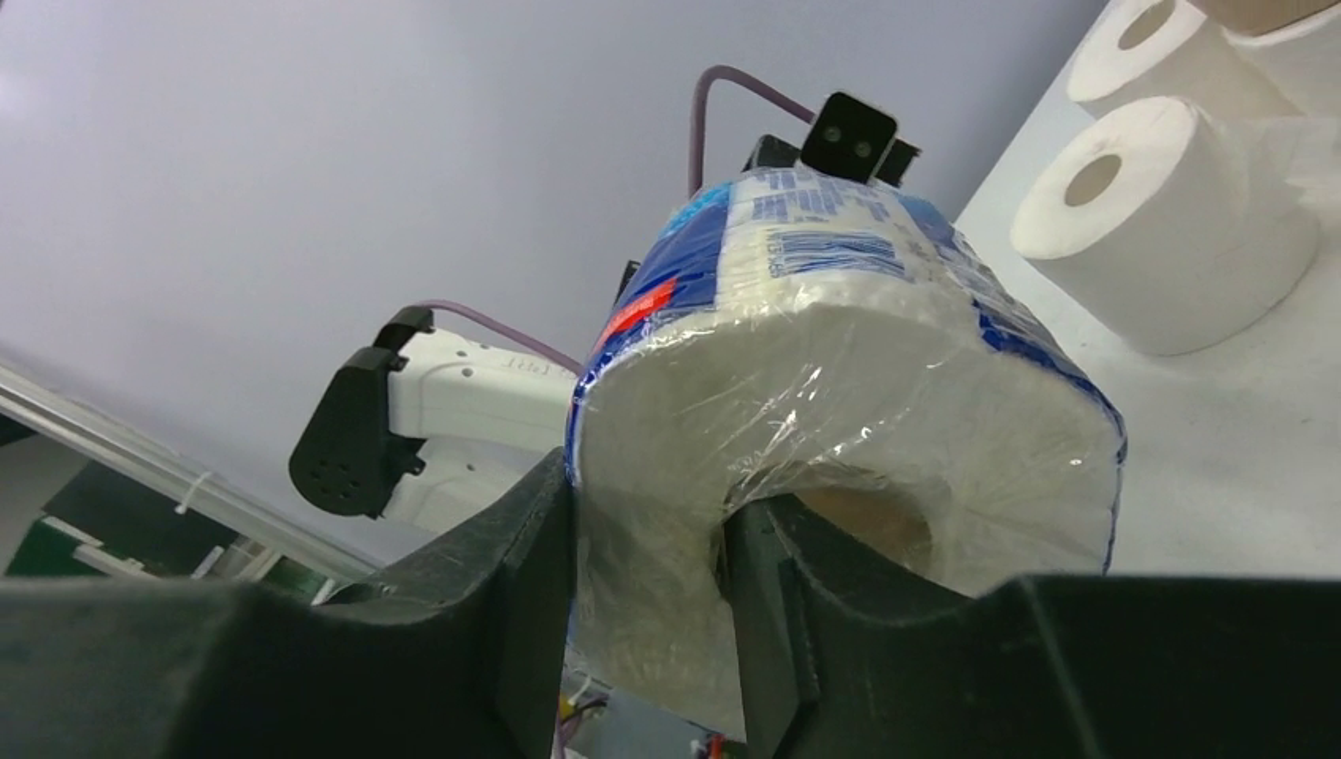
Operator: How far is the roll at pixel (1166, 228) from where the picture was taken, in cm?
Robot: 34.7
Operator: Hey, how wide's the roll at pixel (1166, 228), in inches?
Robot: 5.6
